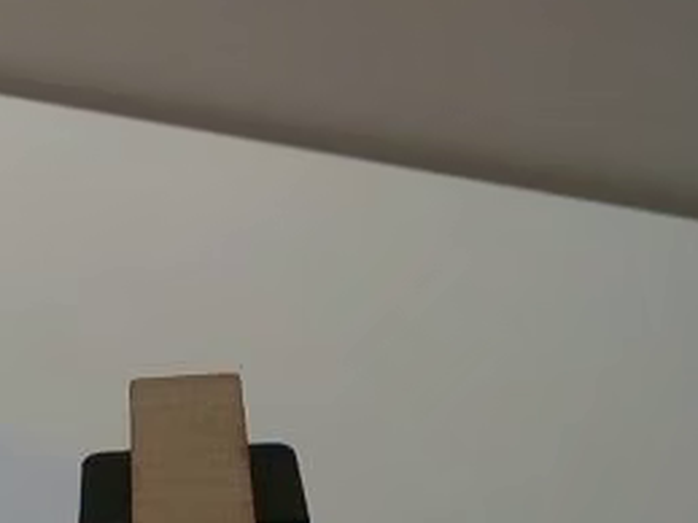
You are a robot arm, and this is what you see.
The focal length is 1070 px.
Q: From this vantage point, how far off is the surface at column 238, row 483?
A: 15.6 centimeters
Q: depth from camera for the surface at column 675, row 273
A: 31.6 centimeters
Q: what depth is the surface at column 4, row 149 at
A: 33.0 centimeters
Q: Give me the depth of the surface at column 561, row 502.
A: 26.3 centimeters
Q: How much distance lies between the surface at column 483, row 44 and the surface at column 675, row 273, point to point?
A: 8.3 centimeters
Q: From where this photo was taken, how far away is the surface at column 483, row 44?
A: 31.4 centimeters
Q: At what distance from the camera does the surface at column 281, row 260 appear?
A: 30.6 centimeters
